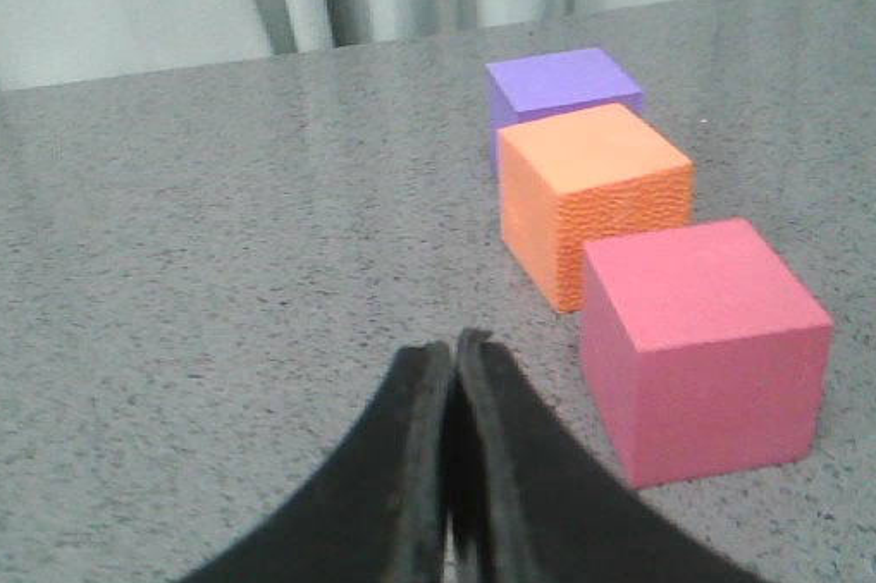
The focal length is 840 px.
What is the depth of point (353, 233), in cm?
41.8
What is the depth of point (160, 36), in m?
0.613
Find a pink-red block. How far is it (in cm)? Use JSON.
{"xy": [703, 346], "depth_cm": 24.5}
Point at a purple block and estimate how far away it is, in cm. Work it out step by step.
Pixel: (539, 86)
Opposite edges: (490, 117), (618, 67)
Size in the image = √((618 - 490)² + (117 - 67)²) = 137 px
True size ≈ 6.8 cm
Depth = focal length · true size / size in the image = 840 · 6.8 / 137 = 41.7 cm
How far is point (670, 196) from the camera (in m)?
0.337
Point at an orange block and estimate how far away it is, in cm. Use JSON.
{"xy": [584, 174], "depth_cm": 33.1}
